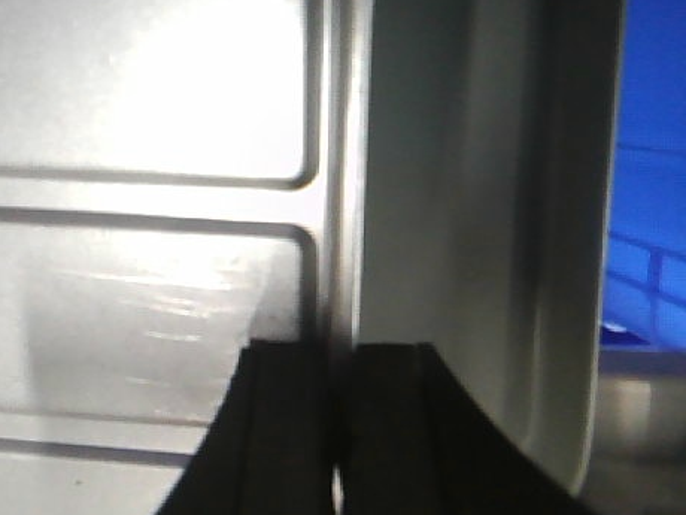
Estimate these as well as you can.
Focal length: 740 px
Which one's nearer, pixel 554,114 or the silver tray seen at 91,87? Answer in a sentence.
The silver tray seen at 91,87 is closer.

I want to know how far pixel 346,73 is from the camera. Tell me briefly.
Around 117mm.

Now find how far pixel 251,211 is from the silver tray seen at 91,87. Tell me briefly.
~32mm

Pixel 476,459 is how far from the camera? Answer in a sentence.
The depth is 85mm.

